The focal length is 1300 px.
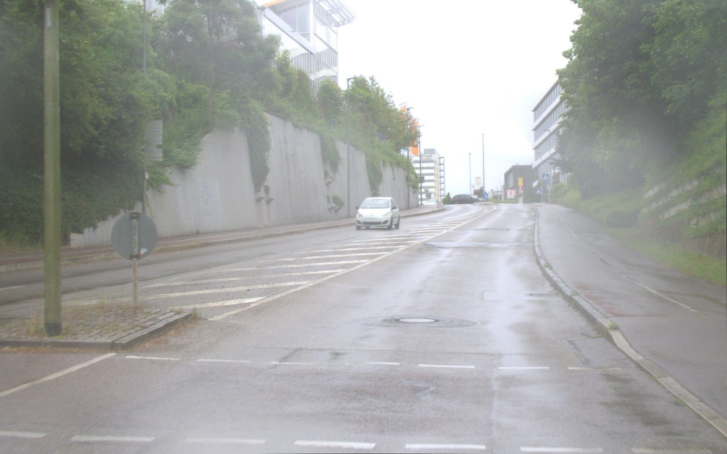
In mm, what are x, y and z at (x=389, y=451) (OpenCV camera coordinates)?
(175, 1404, 8001)

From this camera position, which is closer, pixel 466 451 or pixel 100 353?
pixel 466 451

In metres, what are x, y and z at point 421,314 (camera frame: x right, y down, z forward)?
(0.81, 1.22, 17.27)

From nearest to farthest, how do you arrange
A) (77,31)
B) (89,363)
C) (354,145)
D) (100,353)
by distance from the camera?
(89,363)
(100,353)
(77,31)
(354,145)

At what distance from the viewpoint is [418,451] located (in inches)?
314

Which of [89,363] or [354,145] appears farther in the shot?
[354,145]

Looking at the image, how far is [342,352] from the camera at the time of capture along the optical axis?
1346 cm

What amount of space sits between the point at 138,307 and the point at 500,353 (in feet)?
17.3

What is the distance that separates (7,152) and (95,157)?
3647 millimetres

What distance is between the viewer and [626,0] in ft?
134

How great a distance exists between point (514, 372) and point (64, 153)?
1221 inches

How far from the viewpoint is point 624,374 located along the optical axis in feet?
38.4

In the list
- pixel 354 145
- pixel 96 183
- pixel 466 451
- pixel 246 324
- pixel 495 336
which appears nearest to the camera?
pixel 466 451

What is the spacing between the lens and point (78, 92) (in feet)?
120

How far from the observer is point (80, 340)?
13.2 m

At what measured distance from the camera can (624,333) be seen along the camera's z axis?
559 inches

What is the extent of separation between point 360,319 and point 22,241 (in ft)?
68.2

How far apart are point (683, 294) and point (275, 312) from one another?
6.23 metres

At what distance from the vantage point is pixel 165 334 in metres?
14.0

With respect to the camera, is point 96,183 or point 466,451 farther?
point 96,183

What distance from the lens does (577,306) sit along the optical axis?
1875cm

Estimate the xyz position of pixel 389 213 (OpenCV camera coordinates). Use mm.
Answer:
(1257, -377, 58667)

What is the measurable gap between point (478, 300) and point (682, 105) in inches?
834
